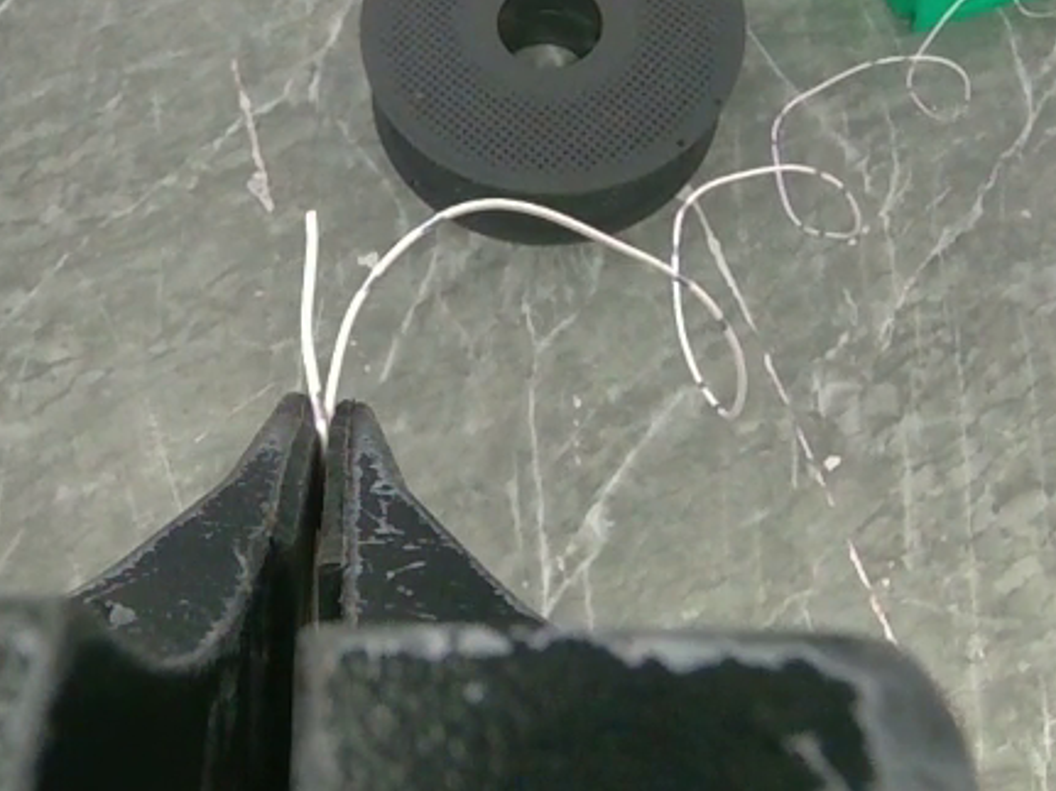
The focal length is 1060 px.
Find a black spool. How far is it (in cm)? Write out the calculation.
Position in the image: (554, 6)
Edges: (360, 20), (739, 69)
Span in pixels = √((739 - 360)² + (69 - 20)²) = 382 px
True span ≈ 19.7 cm
Depth = focal length · true span / span in pixels = 1060 · 19.7 / 382 = 54.7 cm
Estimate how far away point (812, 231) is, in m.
0.569
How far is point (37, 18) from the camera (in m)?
0.668
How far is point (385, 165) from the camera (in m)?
0.608
